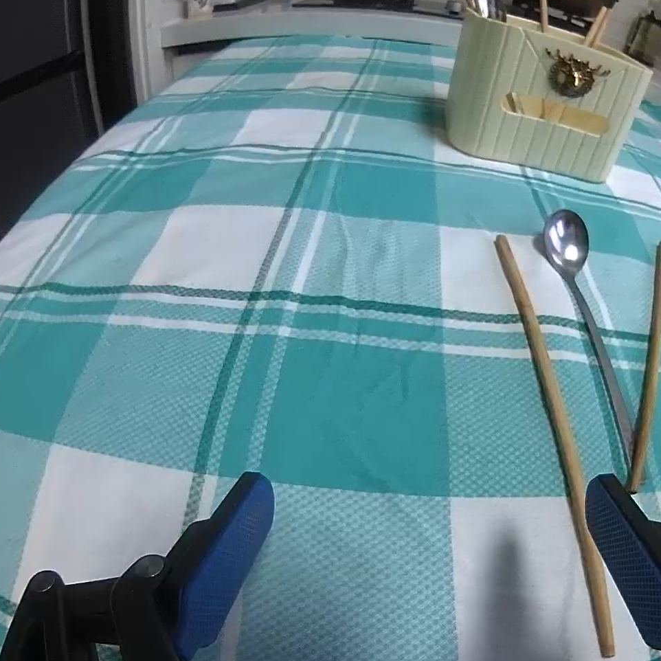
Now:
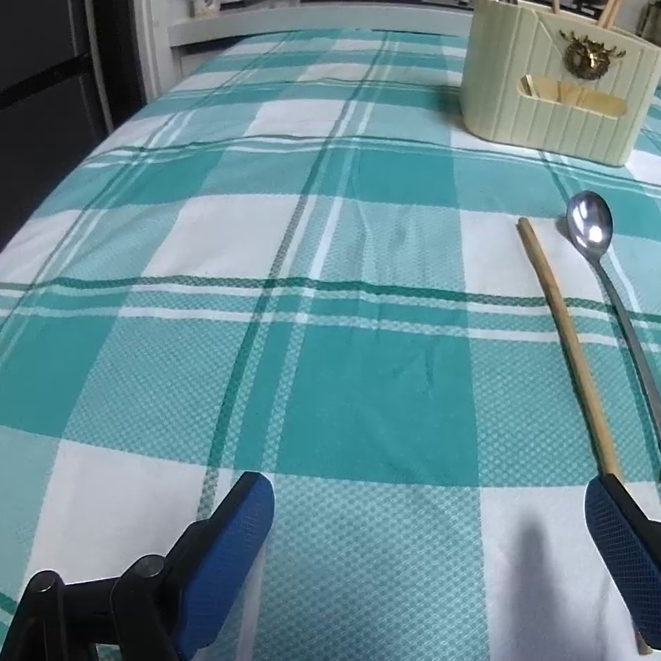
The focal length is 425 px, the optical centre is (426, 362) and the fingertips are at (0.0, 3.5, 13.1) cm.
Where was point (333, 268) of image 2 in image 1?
[315, 282]
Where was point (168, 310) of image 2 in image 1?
[156, 319]
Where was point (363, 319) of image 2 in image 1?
[342, 333]
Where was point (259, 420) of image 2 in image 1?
[243, 430]
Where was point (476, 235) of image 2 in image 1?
[454, 251]
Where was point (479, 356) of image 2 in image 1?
[453, 371]
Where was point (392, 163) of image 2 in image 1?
[375, 177]
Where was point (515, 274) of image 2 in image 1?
[491, 291]
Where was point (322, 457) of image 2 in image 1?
[302, 467]
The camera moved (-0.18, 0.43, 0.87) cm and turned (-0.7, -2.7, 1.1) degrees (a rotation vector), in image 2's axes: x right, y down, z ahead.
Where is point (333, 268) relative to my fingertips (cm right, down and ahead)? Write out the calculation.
In image 1: (315, 282)
Lens distortion: too large to triangulate
Depth ≈ 20.6 cm
Right of the camera ≈ -4.7 cm
Down from the camera ≈ -4.7 cm
From the fingertips = (right, down, depth) - fingertips = (-4.7, -4.7, 20.6) - (0.0, 3.5, 13.1) = (-4.7, -8.2, 7.5) cm
Between the fingers? no
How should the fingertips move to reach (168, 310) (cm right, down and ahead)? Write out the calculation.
In image 1: (156, 319)
Lens distortion: too large to triangulate
Depth ≈ 17.9 cm
Right of the camera ≈ -12.6 cm
Down from the camera ≈ -2.5 cm
From the fingertips = (right, down, depth) - fingertips = (-12.6, -2.5, 17.9) - (0.0, 3.5, 13.1) = (-12.6, -6.0, 4.8) cm
Between the fingers? no
